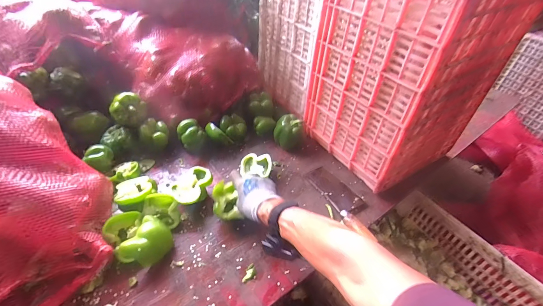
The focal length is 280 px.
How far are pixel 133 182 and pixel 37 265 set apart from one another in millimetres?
211

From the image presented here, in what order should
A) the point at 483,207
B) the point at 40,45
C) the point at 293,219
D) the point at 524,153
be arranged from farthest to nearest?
the point at 524,153, the point at 483,207, the point at 40,45, the point at 293,219

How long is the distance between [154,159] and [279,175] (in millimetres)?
331

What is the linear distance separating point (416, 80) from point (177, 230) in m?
0.56

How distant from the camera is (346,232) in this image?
1.232 feet

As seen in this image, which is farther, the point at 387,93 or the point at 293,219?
the point at 387,93

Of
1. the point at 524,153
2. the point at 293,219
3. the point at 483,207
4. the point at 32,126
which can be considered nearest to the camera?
the point at 293,219

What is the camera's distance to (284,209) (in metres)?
0.49

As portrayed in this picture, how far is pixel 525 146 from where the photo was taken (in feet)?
3.58

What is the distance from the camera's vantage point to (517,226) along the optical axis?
0.93m

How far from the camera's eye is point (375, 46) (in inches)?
22.89

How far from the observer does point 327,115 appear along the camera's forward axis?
760 mm

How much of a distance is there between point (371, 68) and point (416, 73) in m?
0.09

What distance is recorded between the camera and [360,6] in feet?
1.92

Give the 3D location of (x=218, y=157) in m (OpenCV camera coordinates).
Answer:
(-0.146, 0.011, 0.779)

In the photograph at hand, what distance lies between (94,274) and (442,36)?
73.6 cm

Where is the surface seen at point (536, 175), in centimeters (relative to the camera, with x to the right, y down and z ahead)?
(94.6, 7.9, 101.4)

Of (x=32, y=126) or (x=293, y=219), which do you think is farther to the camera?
(x=32, y=126)

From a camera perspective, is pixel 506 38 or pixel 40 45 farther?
pixel 40 45

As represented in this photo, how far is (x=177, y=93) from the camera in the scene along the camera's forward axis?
76.6cm

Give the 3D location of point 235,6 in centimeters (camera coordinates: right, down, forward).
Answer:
(-11.2, -45.8, 88.9)

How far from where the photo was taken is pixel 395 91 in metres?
0.59

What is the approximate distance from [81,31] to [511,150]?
1.51m
